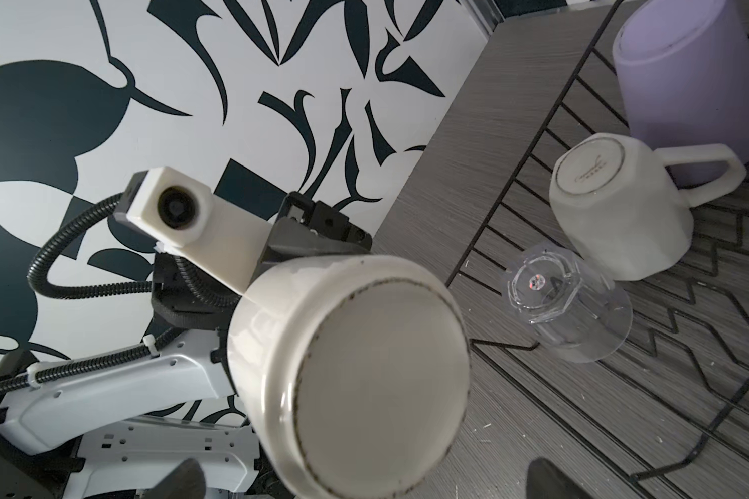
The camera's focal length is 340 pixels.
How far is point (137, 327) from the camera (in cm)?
61.0
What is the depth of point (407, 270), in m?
0.117
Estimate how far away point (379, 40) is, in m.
0.574
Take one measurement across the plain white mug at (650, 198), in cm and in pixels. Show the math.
True size ≈ 11.2 cm
Edge pixels: (581, 143), (692, 231)
Size in pixels = √((692 - 581)² + (231 - 143)²) = 142 px
